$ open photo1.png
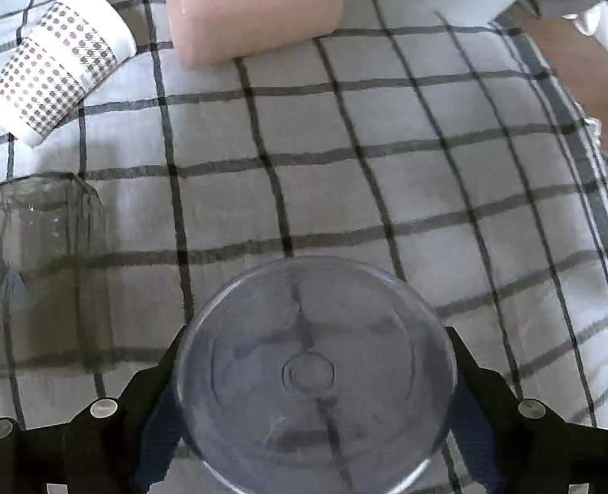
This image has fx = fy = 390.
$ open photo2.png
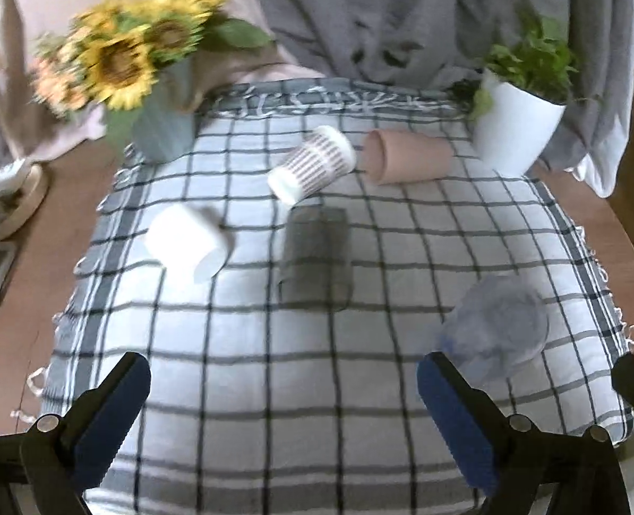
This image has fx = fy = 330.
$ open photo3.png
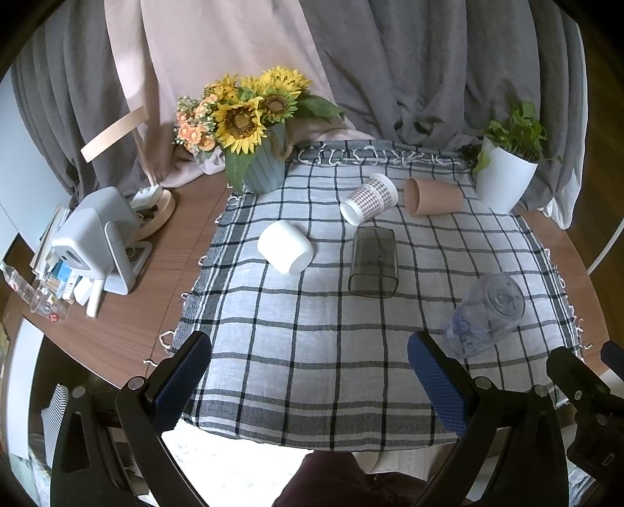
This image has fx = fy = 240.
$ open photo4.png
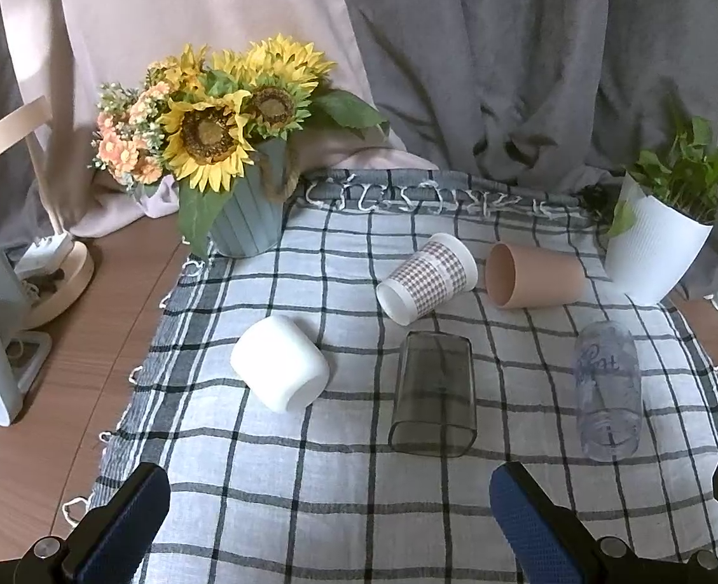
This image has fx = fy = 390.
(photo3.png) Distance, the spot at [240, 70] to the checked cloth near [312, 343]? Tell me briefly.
About 23.0 inches, straight-line.
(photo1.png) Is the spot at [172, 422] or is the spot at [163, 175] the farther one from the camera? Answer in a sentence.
I'd go with the spot at [163, 175].
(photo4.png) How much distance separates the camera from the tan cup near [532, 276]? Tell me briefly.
Estimated at 15.2 inches.
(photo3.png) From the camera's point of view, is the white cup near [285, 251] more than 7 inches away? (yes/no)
yes
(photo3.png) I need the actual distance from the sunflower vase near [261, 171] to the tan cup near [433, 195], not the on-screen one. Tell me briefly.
About 13.5 inches, straight-line.
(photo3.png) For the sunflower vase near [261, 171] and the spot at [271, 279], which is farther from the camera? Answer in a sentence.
The more distant is the sunflower vase near [261, 171].
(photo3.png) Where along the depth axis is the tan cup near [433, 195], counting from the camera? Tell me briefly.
About 14.9 inches.
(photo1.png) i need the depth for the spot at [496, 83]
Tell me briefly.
Close to 10.5 inches.
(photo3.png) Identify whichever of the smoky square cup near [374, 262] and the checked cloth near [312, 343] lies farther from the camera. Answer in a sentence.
The farther one is the smoky square cup.
